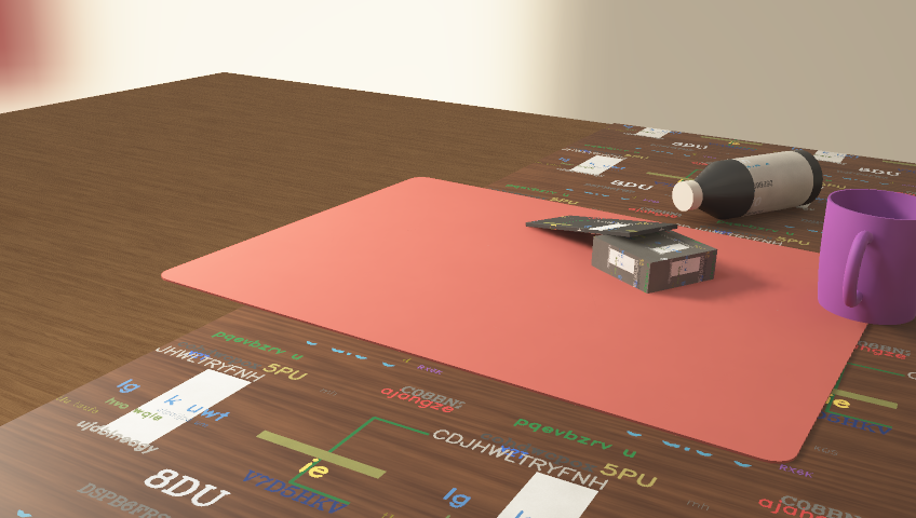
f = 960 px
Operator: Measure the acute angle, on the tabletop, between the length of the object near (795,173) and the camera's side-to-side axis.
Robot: about 31 degrees
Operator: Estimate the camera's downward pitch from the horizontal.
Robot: about 20 degrees
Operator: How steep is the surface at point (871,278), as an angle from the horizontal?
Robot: about 87 degrees
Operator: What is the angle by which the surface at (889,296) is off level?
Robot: about 85 degrees
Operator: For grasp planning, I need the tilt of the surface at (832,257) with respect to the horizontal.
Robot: about 87 degrees
